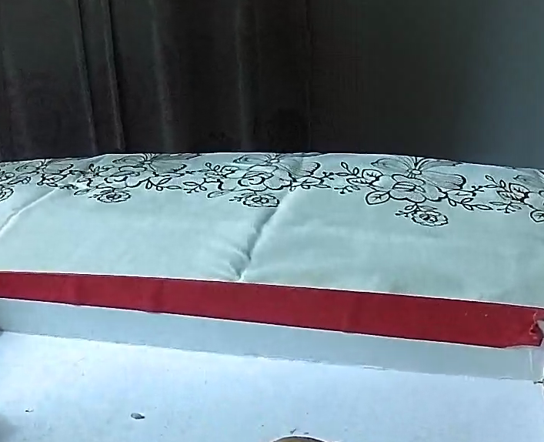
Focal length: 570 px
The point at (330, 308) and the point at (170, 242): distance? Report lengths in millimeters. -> ~152 millimeters
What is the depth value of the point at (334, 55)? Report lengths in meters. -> Maybe 1.150 meters.
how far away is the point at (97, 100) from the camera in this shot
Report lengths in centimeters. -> I'd say 81.7 centimeters.
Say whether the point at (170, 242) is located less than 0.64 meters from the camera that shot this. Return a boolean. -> True
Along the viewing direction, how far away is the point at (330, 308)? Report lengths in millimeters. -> Approximately 237 millimeters.
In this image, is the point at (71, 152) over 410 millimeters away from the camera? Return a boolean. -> True
